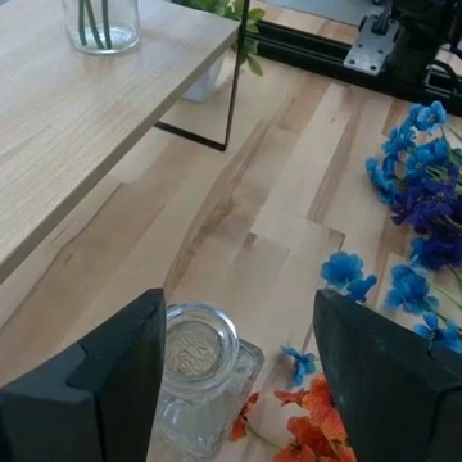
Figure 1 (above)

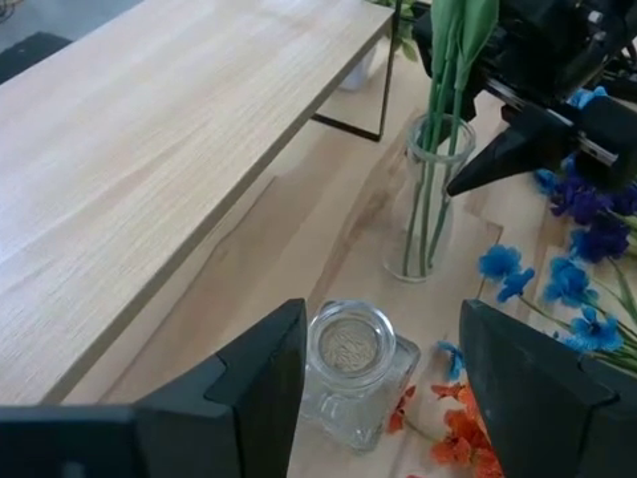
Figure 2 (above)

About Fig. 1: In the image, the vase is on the left.
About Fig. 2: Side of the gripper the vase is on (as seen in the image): right
